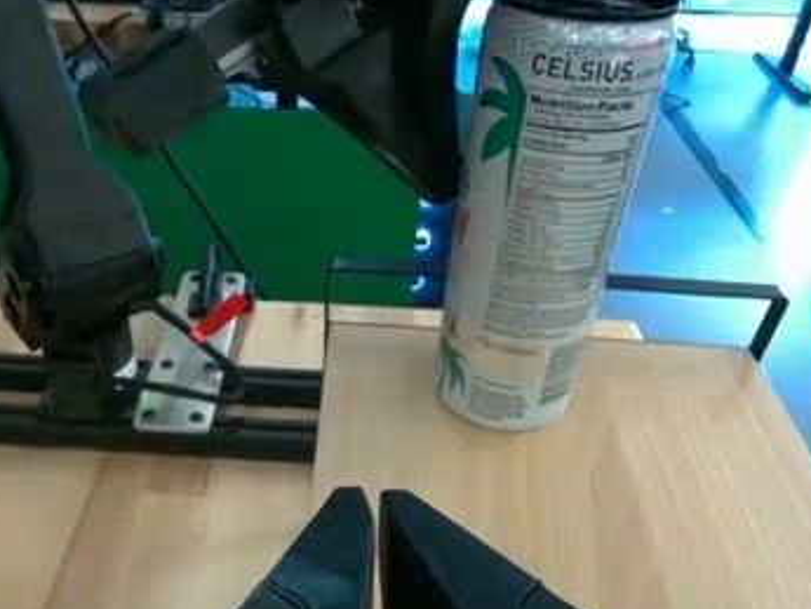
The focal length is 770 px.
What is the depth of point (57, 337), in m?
0.455
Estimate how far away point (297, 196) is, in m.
1.421
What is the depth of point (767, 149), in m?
3.217
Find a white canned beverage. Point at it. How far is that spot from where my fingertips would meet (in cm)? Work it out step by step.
Where the fingertips would meet: pixel (390, 528), depth ≈ 10.9 cm
White canned beverage: pixel (579, 41), depth ≈ 21.8 cm
Ahead = object depth − fingertip depth = 21.8 − 10.9 = 10.9 cm
Right of the fingertips ≈ 6.5 cm
Down from the fingertips ≈ -12.1 cm
Straight-line distance = √(ahead² + right² + down²) = √(10.9² + 6.5² + (-12.1)²) = 17.5 cm
